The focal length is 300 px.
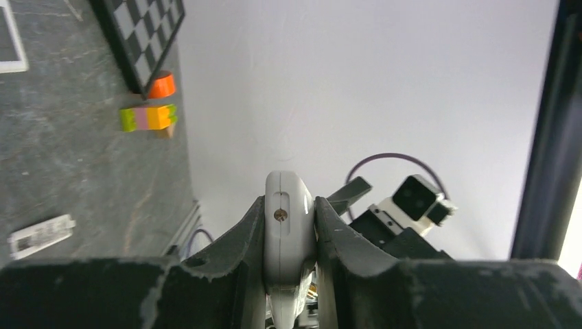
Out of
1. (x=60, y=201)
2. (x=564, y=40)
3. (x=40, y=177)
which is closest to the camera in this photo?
(x=40, y=177)

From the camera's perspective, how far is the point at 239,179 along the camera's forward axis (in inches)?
31.16

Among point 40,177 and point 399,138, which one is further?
point 399,138

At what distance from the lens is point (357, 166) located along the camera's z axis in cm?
80.9

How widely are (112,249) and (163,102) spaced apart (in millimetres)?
298

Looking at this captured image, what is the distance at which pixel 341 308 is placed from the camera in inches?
2.53

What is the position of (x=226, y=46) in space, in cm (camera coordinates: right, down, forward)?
(-16.3, -28.3, 70.0)

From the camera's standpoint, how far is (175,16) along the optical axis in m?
0.580

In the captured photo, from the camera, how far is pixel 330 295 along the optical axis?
8.1cm

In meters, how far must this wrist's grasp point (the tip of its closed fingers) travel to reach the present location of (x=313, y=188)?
0.673

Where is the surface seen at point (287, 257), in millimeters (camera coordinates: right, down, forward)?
(-3, 33, 107)

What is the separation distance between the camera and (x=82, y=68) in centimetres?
33.0

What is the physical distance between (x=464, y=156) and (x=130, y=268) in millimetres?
923

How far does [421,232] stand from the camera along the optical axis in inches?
13.20

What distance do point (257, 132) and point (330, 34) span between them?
0.978ft

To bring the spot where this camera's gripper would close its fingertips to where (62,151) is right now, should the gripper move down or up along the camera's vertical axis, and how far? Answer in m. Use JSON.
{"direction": "up", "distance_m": 0.032}

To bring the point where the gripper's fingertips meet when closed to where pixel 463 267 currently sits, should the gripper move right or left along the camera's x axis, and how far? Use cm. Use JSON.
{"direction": "right", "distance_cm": 2.1}

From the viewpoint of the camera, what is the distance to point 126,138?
42.6 centimetres

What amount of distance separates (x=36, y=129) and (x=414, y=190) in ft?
1.255

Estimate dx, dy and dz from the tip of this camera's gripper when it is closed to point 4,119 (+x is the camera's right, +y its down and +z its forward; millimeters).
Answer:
(-232, -55, 87)

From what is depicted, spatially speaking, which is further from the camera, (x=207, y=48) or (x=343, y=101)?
(x=343, y=101)

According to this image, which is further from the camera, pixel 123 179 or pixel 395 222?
pixel 123 179

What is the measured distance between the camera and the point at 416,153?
2.648 feet

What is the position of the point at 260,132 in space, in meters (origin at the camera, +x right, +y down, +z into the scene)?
(-0.091, -0.084, 0.763)

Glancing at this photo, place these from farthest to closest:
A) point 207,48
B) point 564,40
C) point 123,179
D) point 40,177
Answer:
point 564,40
point 207,48
point 123,179
point 40,177

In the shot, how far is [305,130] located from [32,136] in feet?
1.887

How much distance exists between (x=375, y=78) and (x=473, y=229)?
54.8cm
